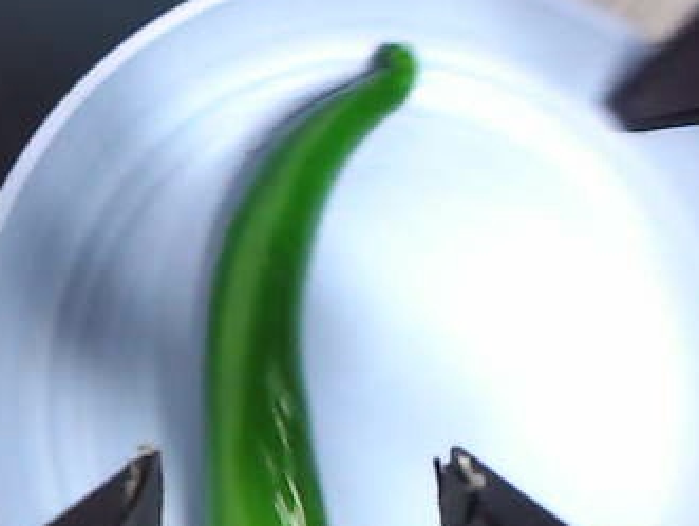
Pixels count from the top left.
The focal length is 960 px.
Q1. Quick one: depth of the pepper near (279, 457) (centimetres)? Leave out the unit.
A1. 21

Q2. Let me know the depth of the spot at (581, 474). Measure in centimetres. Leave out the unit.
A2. 24

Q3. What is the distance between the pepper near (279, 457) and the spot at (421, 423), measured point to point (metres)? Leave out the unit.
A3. 0.04

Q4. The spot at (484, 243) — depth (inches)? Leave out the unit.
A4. 10

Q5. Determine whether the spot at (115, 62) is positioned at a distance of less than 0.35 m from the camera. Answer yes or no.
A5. Yes

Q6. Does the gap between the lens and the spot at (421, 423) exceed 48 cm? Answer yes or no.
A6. No

